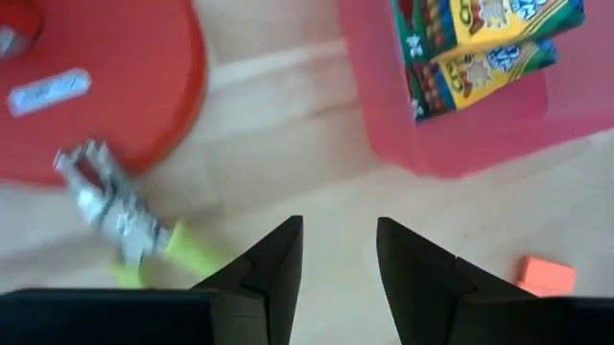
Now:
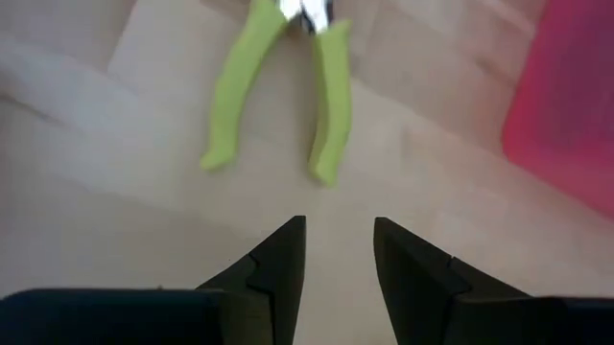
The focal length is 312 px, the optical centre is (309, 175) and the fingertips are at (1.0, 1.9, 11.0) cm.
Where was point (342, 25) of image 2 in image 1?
[178, 229]
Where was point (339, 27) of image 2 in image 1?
[175, 233]
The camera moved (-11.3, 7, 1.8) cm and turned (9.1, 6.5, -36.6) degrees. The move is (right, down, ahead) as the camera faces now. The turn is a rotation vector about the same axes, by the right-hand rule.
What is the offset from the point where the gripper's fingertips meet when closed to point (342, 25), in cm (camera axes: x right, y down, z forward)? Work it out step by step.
In image 1: (178, 229)
Lens distortion: small
With the camera's turn undone = (178, 229) rotated by (-9.1, -6.5, 36.6) degrees = (110, 174)
Parallax in x = 110 - 342 = -232 px
Pixels from centre = 110 - 309 = -199 px
Depth = (focal length * move right - pixels from centre * move ahead) / parallax = (312 * (-11.3) - (-199) * 1.8) / (-232) = (-3525.6 - (-358.2)) / (-232) = -3167.4 / (-232) = 13.7 cm
Right of the camera = (x - centre x) * depth / focal length = (342 - 309) * 13.7 / 312 = 1.4 cm
Down from the camera = (y - centre y) * depth / focal length = (25 - 175) * 13.7 / 312 = -6.6 cm
Offset = (right, down, depth) - fingertips = (1.4, -6.6, 13.7) - (1.0, 1.9, 11.0) = (0.4, -8.5, 2.7) cm
Would the fingertips close on that exact spot? no
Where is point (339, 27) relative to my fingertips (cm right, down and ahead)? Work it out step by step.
In image 1: (175, 233)
Lens distortion: small
With the camera's turn undone = (175, 233) rotated by (-9.1, -6.5, 36.6) degrees = (105, 175)
Parallax in x = 105 - 339 = -234 px
Pixels from centre = 105 - 309 = -204 px
Depth = (focal length * move right - pixels from centre * move ahead) / parallax = (312 * (-11.3) - (-204) * 1.8) / (-234) = (-3525.6 - (-367.2)) / (-234) = -3158.4 / (-234) = 13.5 cm
Right of the camera = (x - centre x) * depth / focal length = (339 - 309) * 13.5 / 312 = 1.3 cm
Down from the camera = (y - centre y) * depth / focal length = (27 - 175) * 13.5 / 312 = -6.4 cm
Offset = (right, down, depth) - fingertips = (1.3, -6.4, 13.5) - (1.0, 1.9, 11.0) = (0.3, -8.3, 2.5) cm
Would the fingertips close on that exact spot? no
